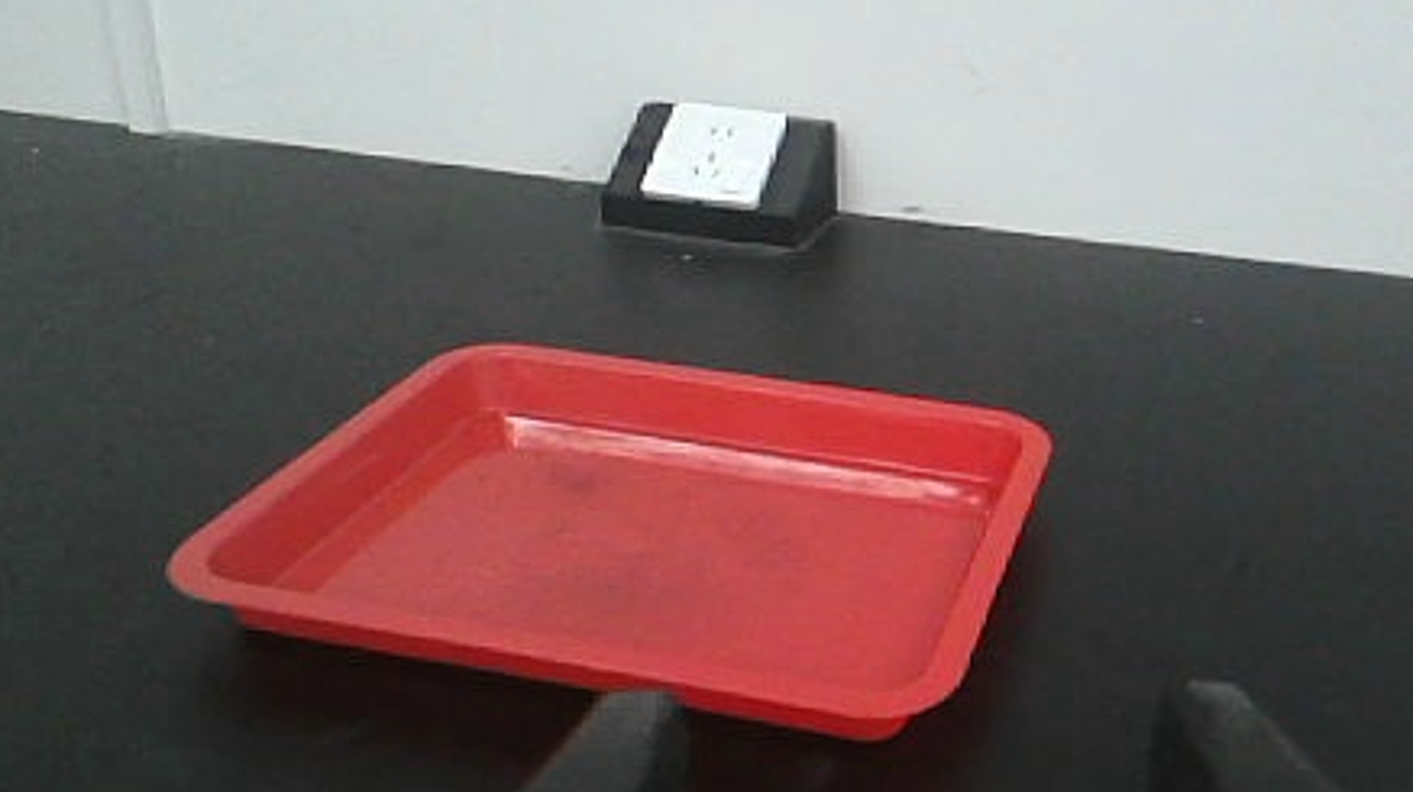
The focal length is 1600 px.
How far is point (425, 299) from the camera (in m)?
1.00
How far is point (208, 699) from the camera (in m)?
0.63
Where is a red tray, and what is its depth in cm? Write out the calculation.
Location: (758, 547)
Opposite edges: (278, 474), (994, 584)
Span in the image = sqrt((994 - 278)**2 + (584 - 474)**2) = 724 px
Physical span ~ 32.8 cm
Depth = focal length * physical span / span in the image = 1600 * 32.8 / 724 = 72.5 cm
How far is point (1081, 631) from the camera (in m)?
0.69
